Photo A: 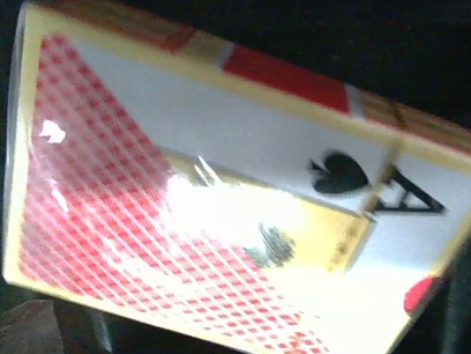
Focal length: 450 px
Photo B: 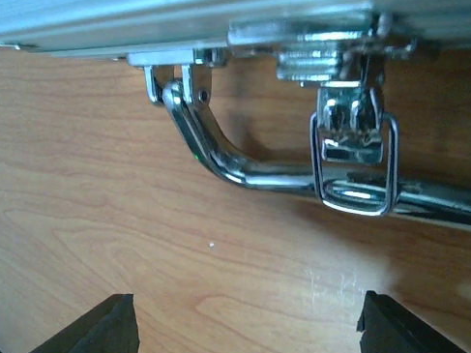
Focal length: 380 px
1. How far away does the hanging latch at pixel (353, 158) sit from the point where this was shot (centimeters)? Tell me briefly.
8.4 cm.
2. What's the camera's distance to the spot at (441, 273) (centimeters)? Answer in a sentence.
It's 9.4 cm away.
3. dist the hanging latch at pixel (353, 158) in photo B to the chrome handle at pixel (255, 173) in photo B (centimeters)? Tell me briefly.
Close to 3.6 cm.
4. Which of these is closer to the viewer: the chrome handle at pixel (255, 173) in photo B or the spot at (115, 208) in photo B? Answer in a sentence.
The chrome handle at pixel (255, 173) in photo B is the nearer one.
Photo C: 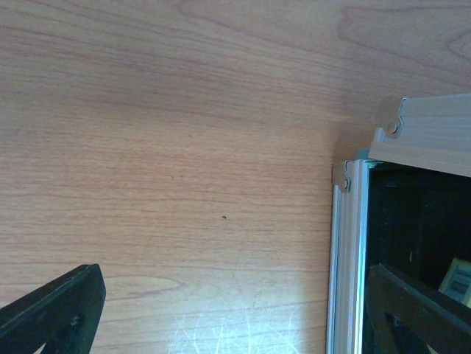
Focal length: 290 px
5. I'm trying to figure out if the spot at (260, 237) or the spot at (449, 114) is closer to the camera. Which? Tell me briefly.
The spot at (449, 114), I think.
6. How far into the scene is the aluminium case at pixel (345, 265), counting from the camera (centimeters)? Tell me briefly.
17.5 cm.
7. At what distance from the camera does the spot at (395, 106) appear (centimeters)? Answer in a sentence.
The spot at (395, 106) sits about 14.2 cm away.
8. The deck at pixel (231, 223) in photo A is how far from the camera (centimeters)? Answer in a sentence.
It's 9.5 cm away.
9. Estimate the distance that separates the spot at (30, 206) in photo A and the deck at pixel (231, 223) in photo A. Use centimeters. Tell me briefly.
About 4.4 cm, straight-line.
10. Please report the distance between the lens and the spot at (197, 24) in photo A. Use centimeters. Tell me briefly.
Estimated at 11.3 cm.
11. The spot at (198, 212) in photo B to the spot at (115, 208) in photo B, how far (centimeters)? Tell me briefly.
About 5.3 cm.
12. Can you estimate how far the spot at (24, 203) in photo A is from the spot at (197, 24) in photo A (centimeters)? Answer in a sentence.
That's roughly 5.8 cm.
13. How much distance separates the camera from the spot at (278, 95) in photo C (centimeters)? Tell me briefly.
Close to 18.3 cm.
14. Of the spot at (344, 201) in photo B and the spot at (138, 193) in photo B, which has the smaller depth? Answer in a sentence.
The spot at (344, 201) in photo B sits closer.
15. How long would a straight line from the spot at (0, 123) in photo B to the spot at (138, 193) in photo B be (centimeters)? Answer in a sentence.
It comes to 13.4 cm.
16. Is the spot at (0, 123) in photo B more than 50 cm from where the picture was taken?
no
